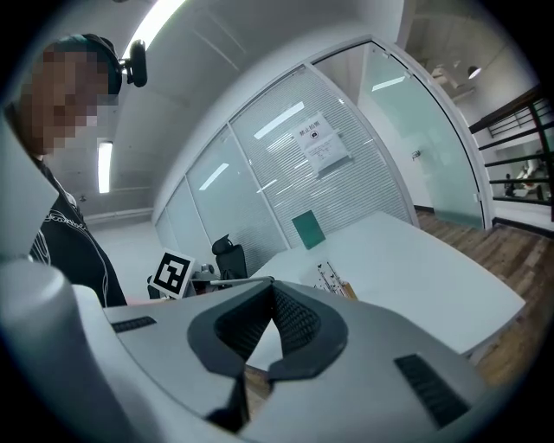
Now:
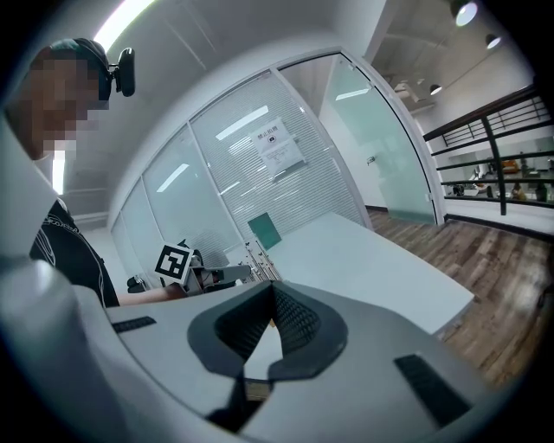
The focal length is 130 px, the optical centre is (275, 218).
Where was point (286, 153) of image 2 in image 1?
[330, 149]
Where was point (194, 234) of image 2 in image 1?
[237, 229]
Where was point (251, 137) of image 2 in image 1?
[292, 133]
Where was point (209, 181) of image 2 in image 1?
[251, 178]
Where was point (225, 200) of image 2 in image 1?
[268, 197]
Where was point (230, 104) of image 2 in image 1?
[268, 102]
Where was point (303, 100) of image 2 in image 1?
[342, 93]
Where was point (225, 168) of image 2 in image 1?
[267, 165]
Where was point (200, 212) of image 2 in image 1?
[243, 209]
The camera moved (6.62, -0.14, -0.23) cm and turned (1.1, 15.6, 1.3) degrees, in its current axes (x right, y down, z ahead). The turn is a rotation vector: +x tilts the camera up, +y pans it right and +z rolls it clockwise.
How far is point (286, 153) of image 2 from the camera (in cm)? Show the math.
Match in image 1: (330, 149)
Lens distortion: too large to triangulate
Depth ≈ 106.2 cm
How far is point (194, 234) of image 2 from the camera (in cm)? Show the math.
Match in image 1: (237, 229)
Lens distortion: too large to triangulate
Depth ≈ 133.9 cm
